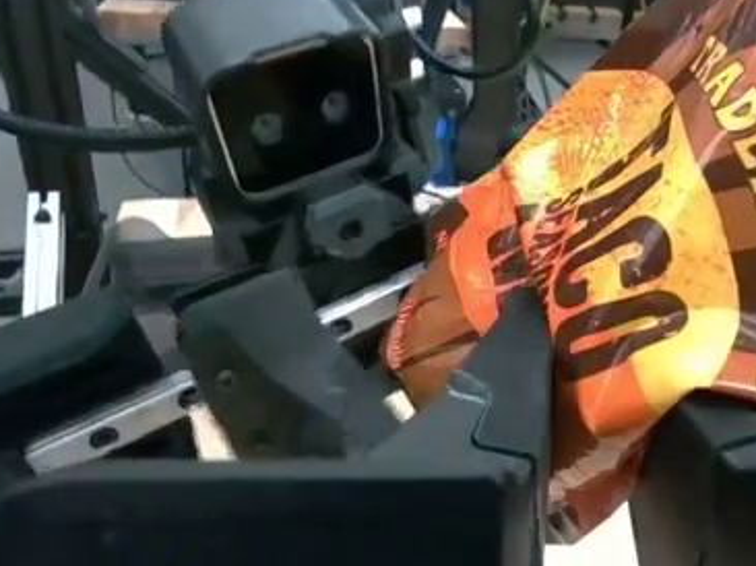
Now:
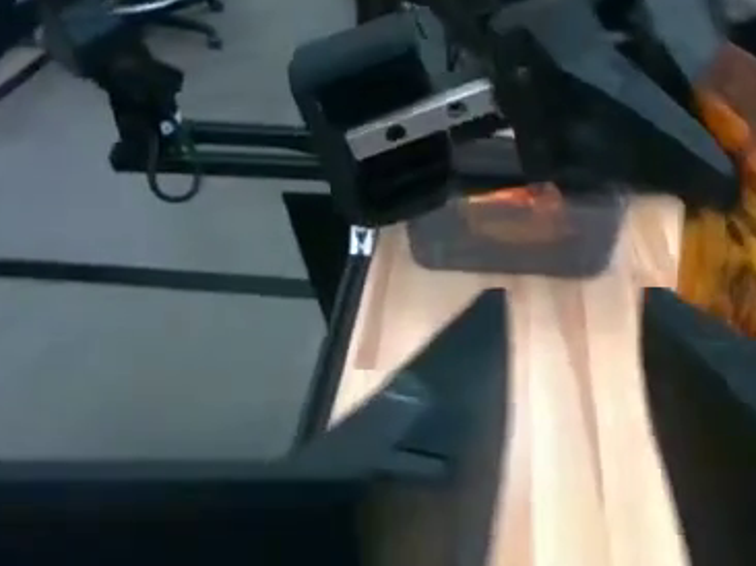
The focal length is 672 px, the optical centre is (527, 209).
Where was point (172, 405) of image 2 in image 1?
out of view
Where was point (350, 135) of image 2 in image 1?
moved
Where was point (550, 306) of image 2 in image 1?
hidden
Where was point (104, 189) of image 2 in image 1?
out of view
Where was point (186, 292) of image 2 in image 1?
out of view
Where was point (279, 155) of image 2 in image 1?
out of view
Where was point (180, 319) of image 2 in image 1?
out of view
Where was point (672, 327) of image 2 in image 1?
on the gripper
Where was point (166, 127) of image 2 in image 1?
out of view
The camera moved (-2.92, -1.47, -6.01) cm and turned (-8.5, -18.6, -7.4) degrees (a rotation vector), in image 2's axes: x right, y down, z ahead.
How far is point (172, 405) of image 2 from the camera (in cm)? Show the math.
In image 1: out of view, so can't triangulate
Depth ≈ 151.8 cm
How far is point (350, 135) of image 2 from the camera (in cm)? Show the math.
In image 1: it moved, so can't triangulate
Depth ≈ 20.1 cm
